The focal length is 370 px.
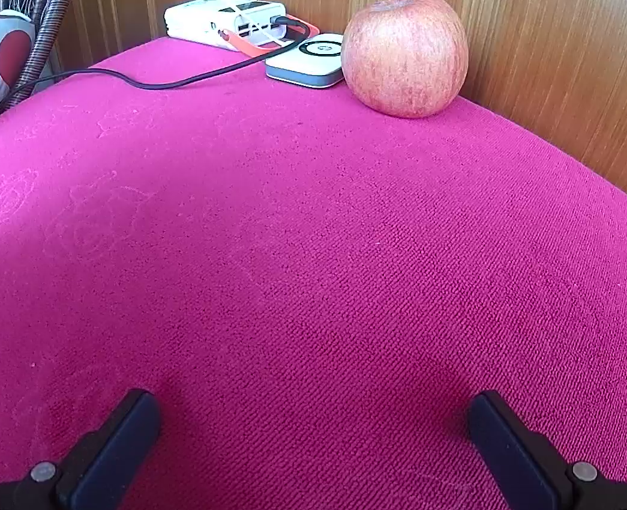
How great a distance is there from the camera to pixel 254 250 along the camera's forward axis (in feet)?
0.50

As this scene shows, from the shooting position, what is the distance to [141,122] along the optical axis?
0.753 ft

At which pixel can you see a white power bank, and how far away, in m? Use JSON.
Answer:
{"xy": [228, 18], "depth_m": 0.294}

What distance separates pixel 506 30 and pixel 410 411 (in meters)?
0.26

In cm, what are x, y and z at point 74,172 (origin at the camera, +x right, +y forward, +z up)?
(-15.1, 19.5, 5.5)

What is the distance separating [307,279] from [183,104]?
0.18 metres

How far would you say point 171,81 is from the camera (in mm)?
276

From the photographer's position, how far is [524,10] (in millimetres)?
189

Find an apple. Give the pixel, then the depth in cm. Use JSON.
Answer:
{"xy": [404, 56], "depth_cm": 18.4}

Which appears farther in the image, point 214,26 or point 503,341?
point 214,26

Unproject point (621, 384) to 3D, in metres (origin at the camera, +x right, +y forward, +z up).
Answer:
(0.132, 0.110, -0.052)

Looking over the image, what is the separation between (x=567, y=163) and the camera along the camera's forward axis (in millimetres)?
207

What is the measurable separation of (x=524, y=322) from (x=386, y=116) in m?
0.16

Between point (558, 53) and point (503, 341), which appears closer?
point (503, 341)

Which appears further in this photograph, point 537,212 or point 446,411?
point 537,212

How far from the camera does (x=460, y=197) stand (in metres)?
0.18

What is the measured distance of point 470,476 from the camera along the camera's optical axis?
0.10 meters

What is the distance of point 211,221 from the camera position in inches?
6.44

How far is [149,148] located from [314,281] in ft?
0.47
